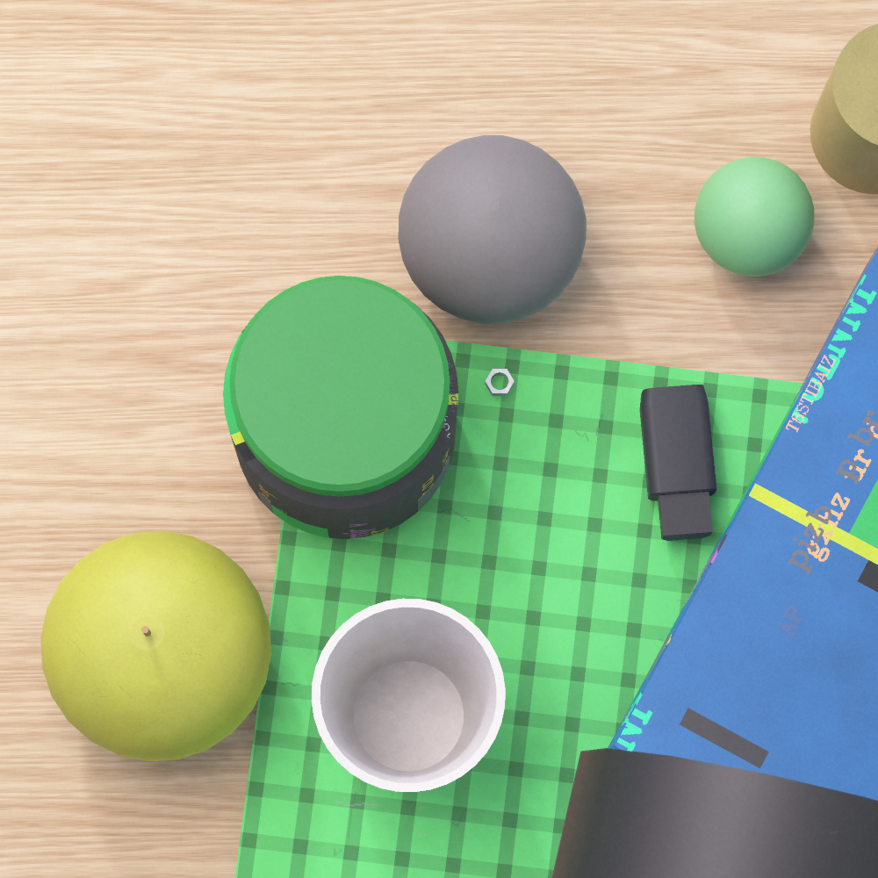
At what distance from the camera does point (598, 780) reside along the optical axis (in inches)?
18.96

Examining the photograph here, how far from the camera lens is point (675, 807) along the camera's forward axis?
467 millimetres

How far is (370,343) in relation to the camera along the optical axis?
3.422 feet

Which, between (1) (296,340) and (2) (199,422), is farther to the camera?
(2) (199,422)

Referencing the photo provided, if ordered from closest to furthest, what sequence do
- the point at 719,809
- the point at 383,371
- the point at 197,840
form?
the point at 719,809 < the point at 383,371 < the point at 197,840

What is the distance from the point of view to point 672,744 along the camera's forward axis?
1.054 meters

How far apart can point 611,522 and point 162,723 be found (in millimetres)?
194

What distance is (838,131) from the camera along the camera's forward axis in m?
1.112

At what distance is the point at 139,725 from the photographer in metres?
1.051

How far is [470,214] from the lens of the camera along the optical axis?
1.081m

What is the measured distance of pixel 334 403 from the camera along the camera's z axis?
3.408ft

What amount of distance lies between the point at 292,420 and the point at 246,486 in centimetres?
10.1

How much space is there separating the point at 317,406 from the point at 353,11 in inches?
7.99

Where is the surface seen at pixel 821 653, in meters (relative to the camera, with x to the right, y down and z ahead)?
(0.136, 0.077, 1.061)

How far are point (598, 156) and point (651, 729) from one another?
0.777ft

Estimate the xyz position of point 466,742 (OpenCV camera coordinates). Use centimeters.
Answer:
(1.0, 11.0, 107.8)
